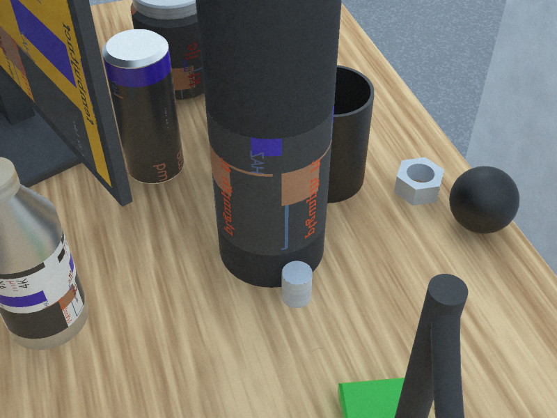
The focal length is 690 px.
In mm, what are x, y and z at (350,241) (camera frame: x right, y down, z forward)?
(61, 27, 585)

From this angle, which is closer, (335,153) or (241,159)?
(241,159)

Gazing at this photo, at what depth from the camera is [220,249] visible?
56.5 cm

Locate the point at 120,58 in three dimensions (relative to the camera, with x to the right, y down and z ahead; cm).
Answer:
(-12.4, -11.8, 53.9)

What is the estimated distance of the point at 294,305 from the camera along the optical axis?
0.535 m

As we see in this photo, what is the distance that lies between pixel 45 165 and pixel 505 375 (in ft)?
1.422

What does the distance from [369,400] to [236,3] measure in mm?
271

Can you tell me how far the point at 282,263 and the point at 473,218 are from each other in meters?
0.162

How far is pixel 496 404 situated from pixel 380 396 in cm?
8.4

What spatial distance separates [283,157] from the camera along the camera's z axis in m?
0.452

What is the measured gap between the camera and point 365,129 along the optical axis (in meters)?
0.574

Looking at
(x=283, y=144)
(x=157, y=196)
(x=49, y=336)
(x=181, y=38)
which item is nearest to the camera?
(x=283, y=144)

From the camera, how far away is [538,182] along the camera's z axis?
1115 millimetres

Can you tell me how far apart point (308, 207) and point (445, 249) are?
0.485 ft

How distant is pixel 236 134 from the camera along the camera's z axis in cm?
44.3

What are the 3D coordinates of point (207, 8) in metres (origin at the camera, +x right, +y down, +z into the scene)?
(-0.041, -0.115, 0.395)

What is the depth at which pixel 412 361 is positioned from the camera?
0.343m

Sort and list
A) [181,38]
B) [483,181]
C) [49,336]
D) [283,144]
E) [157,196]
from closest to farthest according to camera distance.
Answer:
[283,144] → [49,336] → [483,181] → [157,196] → [181,38]

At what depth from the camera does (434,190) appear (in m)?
0.605

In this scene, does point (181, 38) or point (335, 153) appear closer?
point (335, 153)

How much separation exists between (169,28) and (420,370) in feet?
1.432

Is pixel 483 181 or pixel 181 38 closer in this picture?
pixel 483 181

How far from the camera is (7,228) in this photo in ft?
1.414
